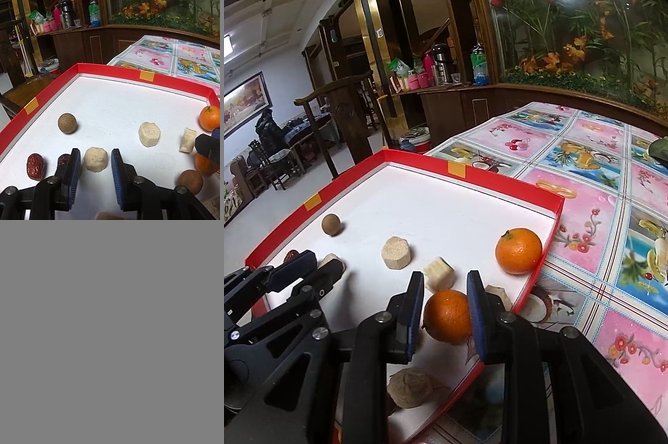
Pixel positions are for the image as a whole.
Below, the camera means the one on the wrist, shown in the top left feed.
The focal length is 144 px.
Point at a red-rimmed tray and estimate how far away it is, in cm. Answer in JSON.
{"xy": [111, 69], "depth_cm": 24.9}
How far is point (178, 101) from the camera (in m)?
0.202
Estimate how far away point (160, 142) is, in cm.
14.9
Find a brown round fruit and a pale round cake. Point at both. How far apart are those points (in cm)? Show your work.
Brown round fruit: pixel (67, 123), depth: about 15.9 cm
Pale round cake: pixel (95, 158), depth: about 12.6 cm
Offset in the image plane: about 4.4 cm
Depth offset = 15.9 - 12.6 = 3.3 cm
Straight-line distance = sqrt(offset in the image plane^2 + depth offset^2) = sqrt(4.4^2 + 3.3^2) = 5.5 cm
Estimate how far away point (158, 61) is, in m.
0.342
